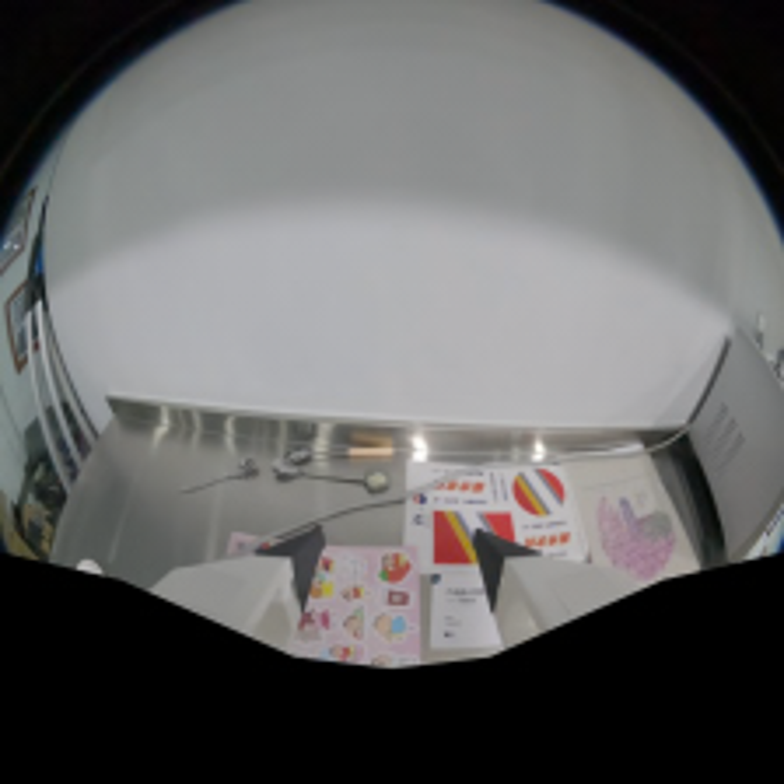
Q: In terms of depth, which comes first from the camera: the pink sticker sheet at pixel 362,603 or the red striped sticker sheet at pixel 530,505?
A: The pink sticker sheet.
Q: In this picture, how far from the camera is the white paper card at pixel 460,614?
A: 0.23 m.
